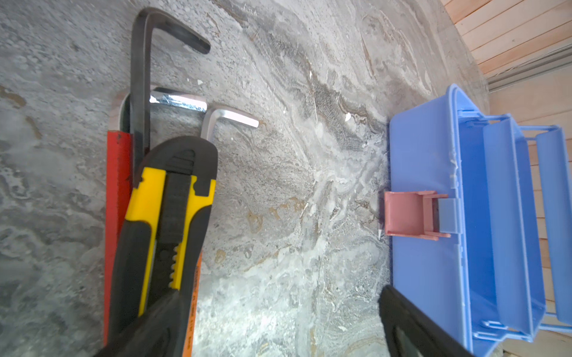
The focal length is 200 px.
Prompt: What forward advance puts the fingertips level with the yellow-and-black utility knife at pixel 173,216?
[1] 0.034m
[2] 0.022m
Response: 2

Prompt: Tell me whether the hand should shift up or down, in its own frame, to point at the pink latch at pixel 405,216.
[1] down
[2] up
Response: 1

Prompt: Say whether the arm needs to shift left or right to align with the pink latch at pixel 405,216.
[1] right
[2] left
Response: 1

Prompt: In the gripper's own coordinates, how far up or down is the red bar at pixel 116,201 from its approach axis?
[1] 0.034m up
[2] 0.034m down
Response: 1

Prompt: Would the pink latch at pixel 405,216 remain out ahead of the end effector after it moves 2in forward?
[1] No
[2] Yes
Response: 2

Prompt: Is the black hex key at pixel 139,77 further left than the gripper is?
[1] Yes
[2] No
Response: 1

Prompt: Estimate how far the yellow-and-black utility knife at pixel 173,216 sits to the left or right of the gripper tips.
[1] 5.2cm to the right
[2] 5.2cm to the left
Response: 2

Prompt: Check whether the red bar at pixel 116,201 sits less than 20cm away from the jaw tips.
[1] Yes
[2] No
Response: 1

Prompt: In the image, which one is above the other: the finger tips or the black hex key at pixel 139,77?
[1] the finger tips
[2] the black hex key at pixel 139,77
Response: 2

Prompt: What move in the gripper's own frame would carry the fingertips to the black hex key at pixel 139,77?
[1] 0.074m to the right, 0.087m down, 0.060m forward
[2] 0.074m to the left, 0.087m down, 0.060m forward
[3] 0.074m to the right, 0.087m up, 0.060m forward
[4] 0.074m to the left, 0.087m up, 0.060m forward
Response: 4

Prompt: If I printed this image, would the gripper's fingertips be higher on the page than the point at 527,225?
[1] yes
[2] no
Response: 2

